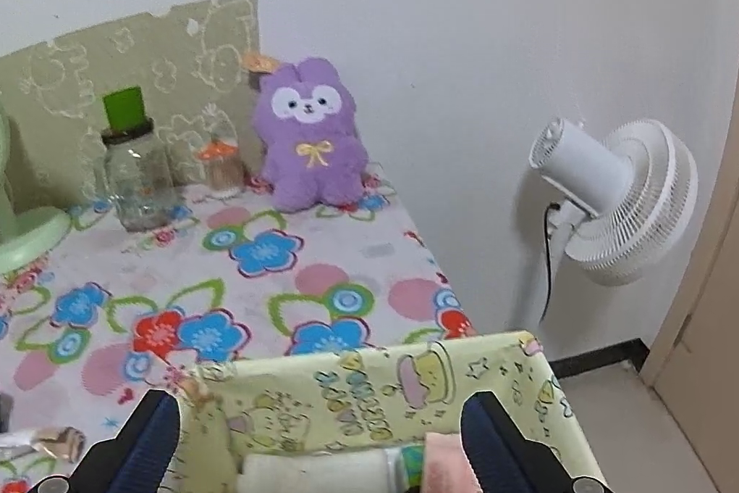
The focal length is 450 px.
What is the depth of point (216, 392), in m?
0.232
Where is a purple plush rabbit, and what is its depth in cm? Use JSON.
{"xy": [305, 115], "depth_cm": 54.1}
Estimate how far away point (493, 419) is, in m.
0.096
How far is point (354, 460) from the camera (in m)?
0.255
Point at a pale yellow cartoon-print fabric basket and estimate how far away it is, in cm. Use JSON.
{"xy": [321, 403], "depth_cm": 23.9}
